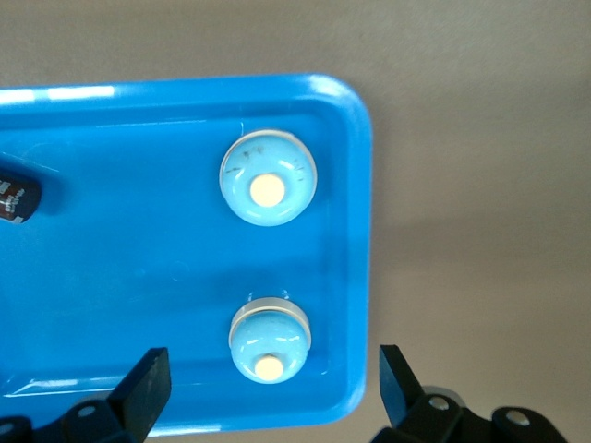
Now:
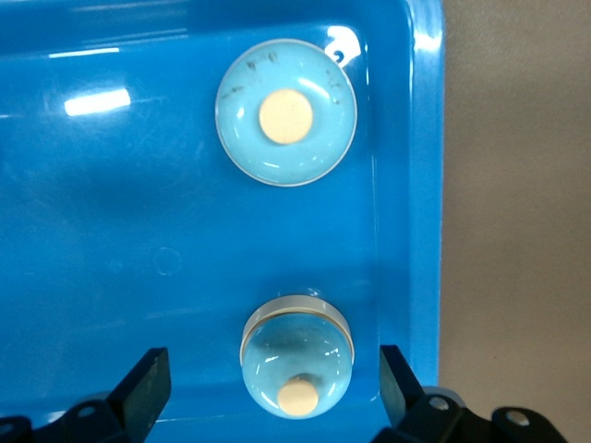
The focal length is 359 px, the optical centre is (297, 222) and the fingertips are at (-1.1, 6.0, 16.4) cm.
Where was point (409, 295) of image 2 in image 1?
[346, 299]
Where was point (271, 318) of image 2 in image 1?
[252, 314]
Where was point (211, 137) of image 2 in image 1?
[215, 188]
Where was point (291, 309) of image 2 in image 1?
[266, 308]
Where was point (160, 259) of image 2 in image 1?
[173, 269]
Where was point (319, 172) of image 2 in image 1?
[289, 219]
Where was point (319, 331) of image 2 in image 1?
[286, 324]
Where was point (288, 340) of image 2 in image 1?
[263, 329]
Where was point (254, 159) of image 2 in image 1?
[245, 211]
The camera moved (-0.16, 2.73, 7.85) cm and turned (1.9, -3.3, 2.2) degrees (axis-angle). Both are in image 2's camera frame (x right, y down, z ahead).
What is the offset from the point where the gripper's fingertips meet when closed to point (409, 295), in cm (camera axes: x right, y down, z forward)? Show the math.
Same point in image 1: (346, 299)
Lens distortion: small
Corrected for the turn = (346, 299) rotated by (-1.9, 3.3, -2.2) degrees = (371, 310)
Disparity in x = 371 - 409 = -38 px
Pixels from centre = 371 - 297 = 74 px
Depth = (focal length × move right - pixels from centre × move ahead) / disparity = (359 × (-0.16) - 74 × 7.85) / (-38) = (-57.44 - 580.9) / (-38) = -638.34 / (-38) = 16.8 cm
Right of the camera = (x - centre x) × depth / focal length = (409 - 297) × 16.8 / 359 = 5.2 cm
Down from the camera = (y - centre y) × depth / focal length = (295 - 222) × 16.8 / 359 = 3.4 cm
Offset = (right, down, depth) - fingertips = (5.2, 3.4, 16.8) - (-1.1, 6.0, 16.4) = (6.3, -2.6, 0.4) cm
Between the fingers? no
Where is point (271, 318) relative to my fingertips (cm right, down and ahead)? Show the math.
Same point in image 1: (252, 314)
Lens distortion: small, but the shift is too small to rely on once the turn is undone
Depth ≈ 18.7 cm
Right of the camera = (x - centre x) × depth / focal length = (271 - 297) × 18.7 / 359 = -1.4 cm
Down from the camera = (y - centre y) × depth / focal length = (318 - 222) × 18.7 / 359 = 5.0 cm
Offset = (right, down, depth) - fingertips = (-1.4, 5.0, 18.7) - (-1.1, 6.0, 16.4) = (-0.3, -1.0, 2.3) cm
Between the fingers? no
